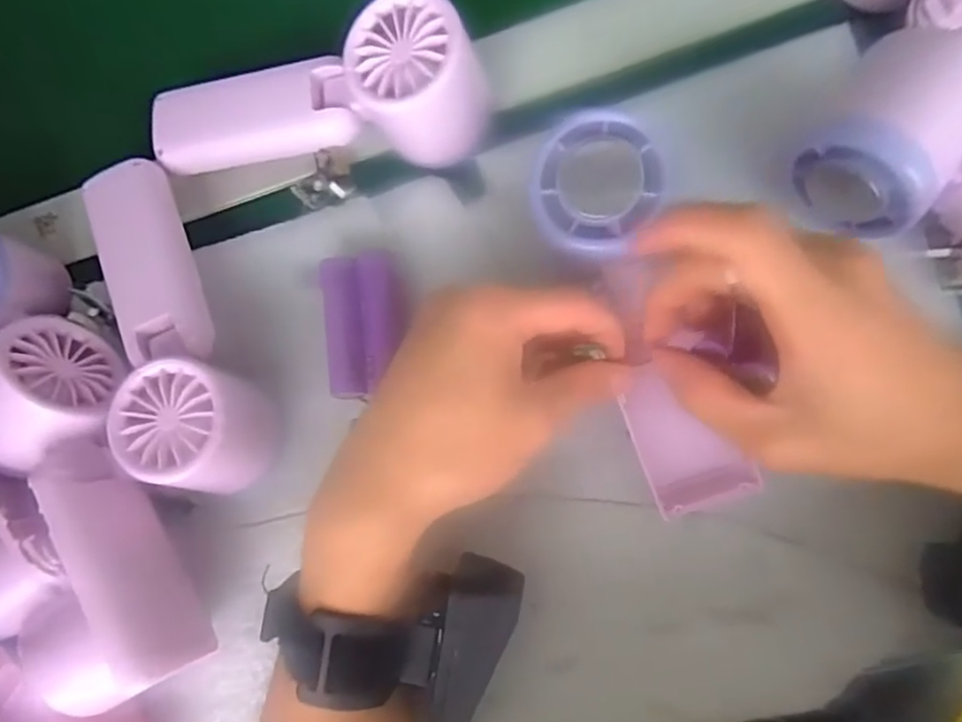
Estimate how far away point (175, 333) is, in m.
0.26
